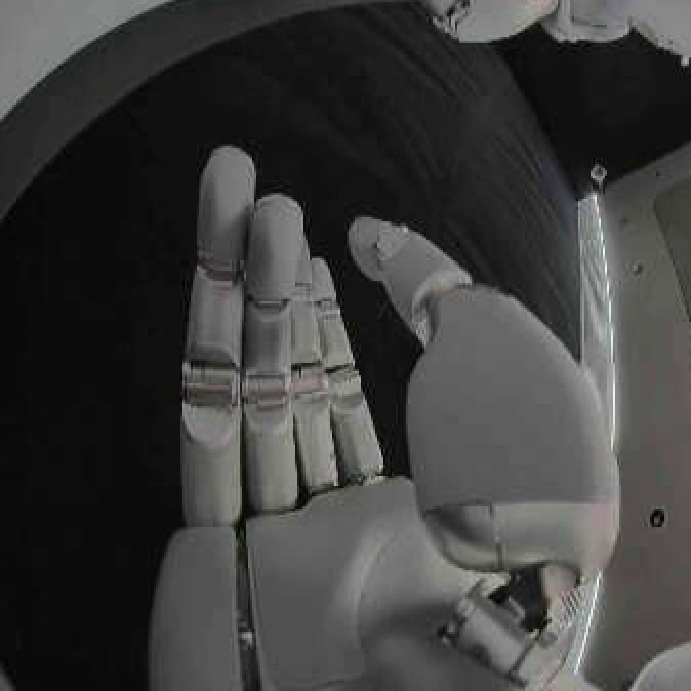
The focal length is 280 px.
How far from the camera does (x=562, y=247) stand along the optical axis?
1606 millimetres

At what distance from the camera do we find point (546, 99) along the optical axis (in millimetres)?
1703

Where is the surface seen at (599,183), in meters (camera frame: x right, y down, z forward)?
(2.580, -1.319, 1.821)

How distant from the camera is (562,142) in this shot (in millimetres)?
1870

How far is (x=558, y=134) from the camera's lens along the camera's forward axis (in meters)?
1.844

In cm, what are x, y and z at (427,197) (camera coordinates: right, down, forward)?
(28.3, -41.8, 88.0)

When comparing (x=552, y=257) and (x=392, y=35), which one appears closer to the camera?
(x=392, y=35)

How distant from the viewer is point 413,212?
83.2 centimetres

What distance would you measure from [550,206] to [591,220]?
0.939 metres

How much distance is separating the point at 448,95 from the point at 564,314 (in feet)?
4.348

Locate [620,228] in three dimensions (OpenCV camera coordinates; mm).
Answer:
(2342, -780, 1498)

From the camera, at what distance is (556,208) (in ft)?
5.445

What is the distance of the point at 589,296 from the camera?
1642mm

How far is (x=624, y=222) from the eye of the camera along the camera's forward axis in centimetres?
146.8

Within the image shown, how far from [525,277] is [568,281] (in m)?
0.826

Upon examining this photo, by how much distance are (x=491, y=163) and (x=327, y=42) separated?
0.943 meters

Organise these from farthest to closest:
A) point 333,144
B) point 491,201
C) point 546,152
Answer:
point 546,152
point 491,201
point 333,144

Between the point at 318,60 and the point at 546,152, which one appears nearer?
the point at 318,60

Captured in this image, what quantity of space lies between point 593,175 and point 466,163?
2228 mm

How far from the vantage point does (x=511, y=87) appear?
63.37 inches

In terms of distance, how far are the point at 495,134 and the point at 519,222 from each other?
471 mm

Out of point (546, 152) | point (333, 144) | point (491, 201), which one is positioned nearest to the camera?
point (333, 144)

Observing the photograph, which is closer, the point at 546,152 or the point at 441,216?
the point at 441,216
